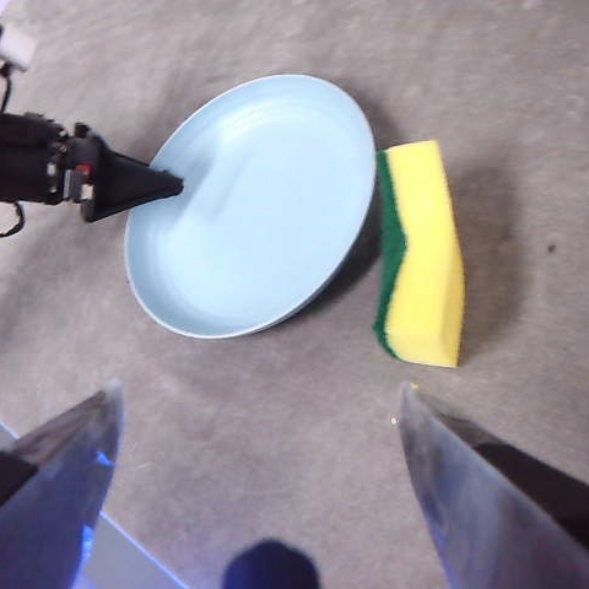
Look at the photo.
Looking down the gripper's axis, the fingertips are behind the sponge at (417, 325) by 10.8 cm.
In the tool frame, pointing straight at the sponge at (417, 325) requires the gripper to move down.
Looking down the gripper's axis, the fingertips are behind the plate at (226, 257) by 26.7 cm.
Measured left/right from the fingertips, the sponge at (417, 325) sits 6.9 cm right.
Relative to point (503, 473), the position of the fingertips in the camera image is higher.
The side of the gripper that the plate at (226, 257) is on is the left.
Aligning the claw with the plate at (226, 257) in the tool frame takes 2.5 cm left and 4.8 cm down.
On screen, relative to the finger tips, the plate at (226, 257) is higher.
